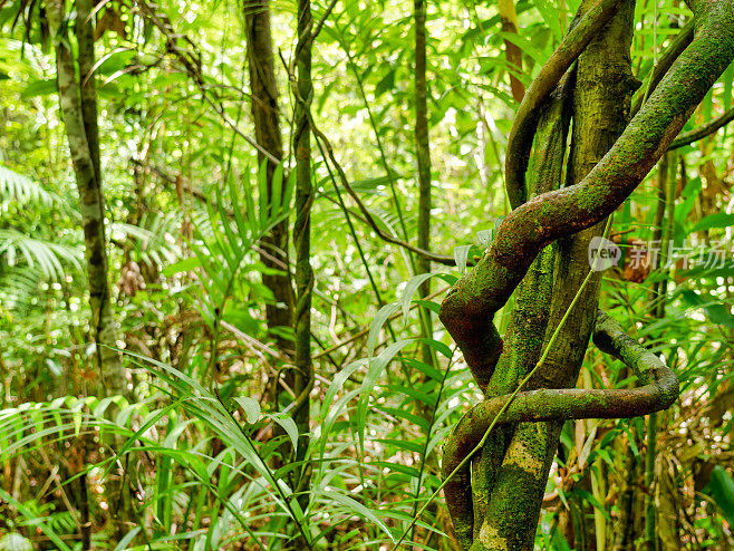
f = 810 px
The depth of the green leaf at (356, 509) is 1.45 m.
